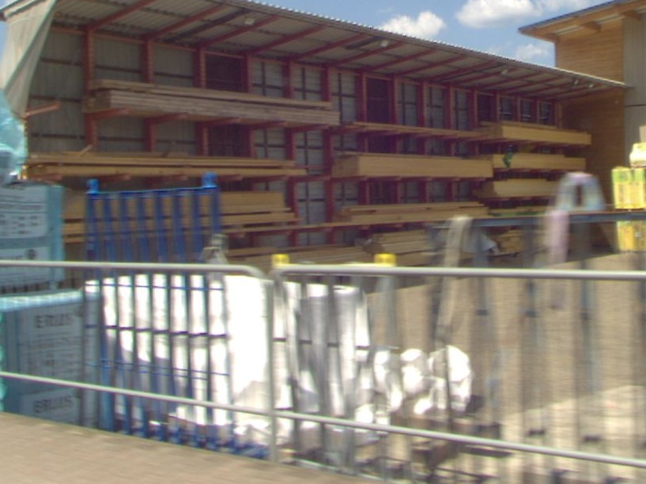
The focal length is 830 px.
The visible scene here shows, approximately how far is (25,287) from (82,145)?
9.55m

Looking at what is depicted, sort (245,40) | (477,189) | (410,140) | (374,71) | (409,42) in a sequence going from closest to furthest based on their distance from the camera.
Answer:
(245,40) → (409,42) → (374,71) → (410,140) → (477,189)

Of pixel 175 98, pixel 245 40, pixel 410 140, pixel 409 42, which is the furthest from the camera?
pixel 410 140

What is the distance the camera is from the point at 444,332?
471cm

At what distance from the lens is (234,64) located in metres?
19.7

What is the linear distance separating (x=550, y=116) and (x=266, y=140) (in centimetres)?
1473

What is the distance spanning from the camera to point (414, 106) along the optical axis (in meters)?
24.9

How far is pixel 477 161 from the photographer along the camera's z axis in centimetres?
2501

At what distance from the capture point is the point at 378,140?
77.8 ft

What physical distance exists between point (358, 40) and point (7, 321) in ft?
45.6

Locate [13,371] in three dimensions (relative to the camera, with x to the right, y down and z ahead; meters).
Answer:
(-2.49, 1.00, 6.87)

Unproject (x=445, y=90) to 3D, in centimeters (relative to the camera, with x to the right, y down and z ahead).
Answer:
(388, -461, 2593)

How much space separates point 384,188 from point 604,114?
458 inches

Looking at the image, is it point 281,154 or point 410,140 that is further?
point 410,140

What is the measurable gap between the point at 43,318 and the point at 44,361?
1.14ft

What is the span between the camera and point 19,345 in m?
6.92

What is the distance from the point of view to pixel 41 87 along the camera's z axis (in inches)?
637

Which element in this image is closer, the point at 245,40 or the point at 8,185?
the point at 8,185

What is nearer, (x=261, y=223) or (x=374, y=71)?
(x=261, y=223)

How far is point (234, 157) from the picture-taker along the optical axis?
18.8 m

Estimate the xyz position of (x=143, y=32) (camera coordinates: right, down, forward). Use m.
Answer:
(-3.80, -4.28, 17.73)

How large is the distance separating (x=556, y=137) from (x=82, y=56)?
57.2 ft

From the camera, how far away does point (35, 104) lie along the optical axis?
16101 millimetres
